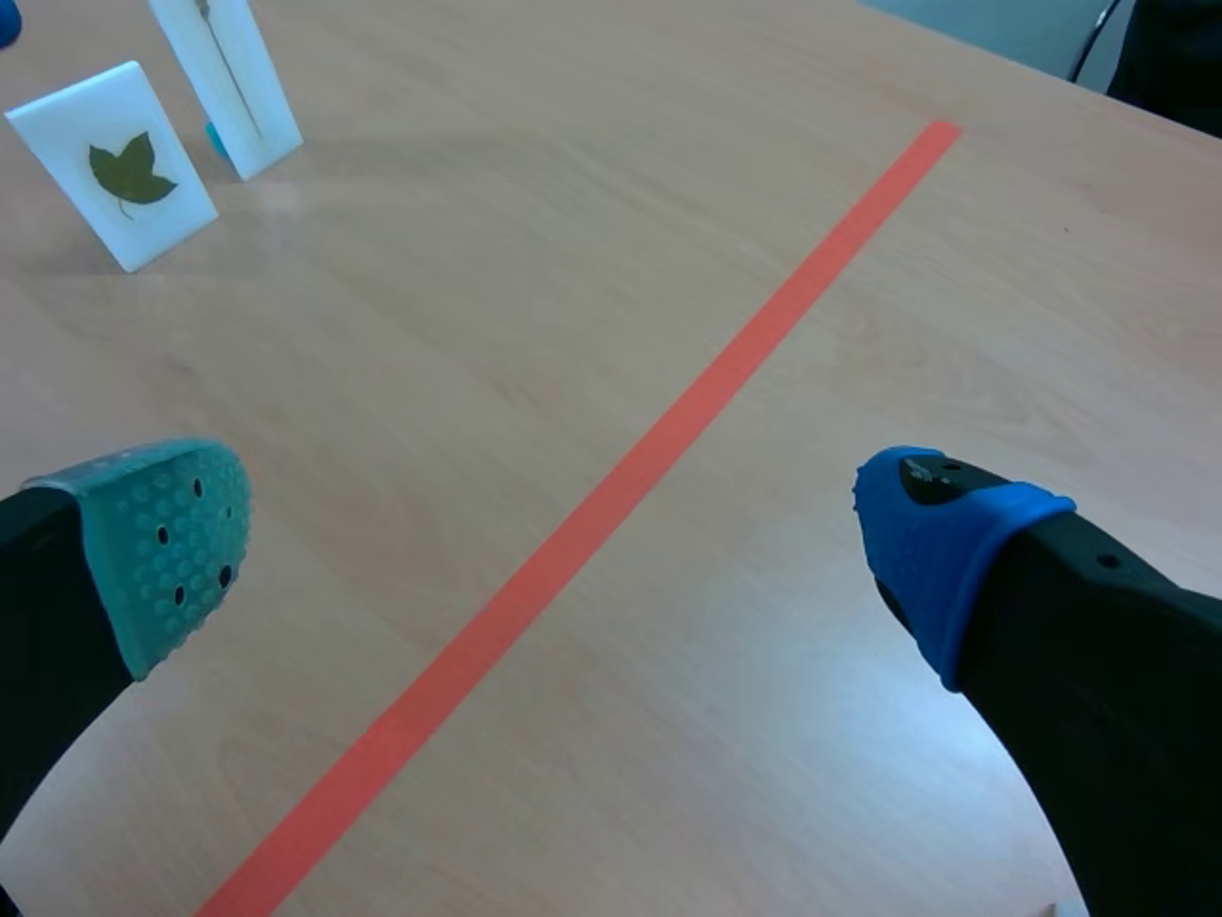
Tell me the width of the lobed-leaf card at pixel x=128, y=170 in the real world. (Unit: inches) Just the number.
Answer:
2.4
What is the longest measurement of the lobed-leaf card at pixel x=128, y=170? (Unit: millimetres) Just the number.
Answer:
93
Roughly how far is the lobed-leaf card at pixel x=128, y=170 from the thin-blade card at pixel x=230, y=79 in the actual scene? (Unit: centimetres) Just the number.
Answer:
7.5
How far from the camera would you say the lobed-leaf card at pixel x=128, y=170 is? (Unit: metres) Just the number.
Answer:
0.373
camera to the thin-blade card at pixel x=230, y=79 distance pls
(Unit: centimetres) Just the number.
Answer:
40.0
